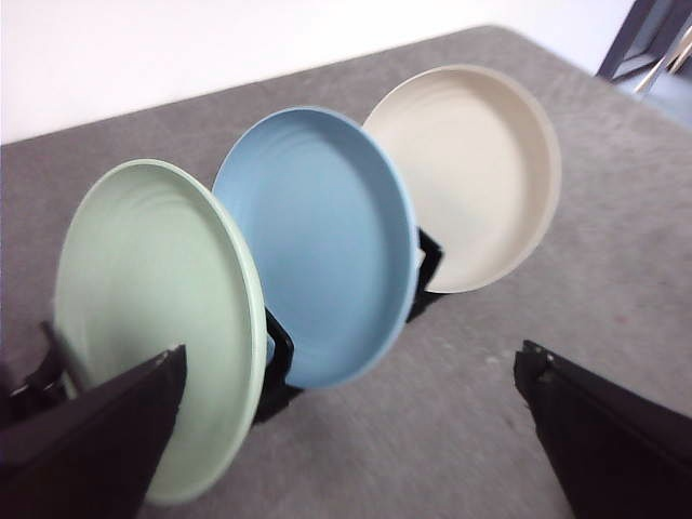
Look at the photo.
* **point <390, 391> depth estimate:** 41.8 centimetres.
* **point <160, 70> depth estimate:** 60.7 centimetres.
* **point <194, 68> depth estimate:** 63.5 centimetres.
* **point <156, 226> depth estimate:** 31.4 centimetres.
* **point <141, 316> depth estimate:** 32.0 centimetres.
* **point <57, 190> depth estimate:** 51.4 centimetres.
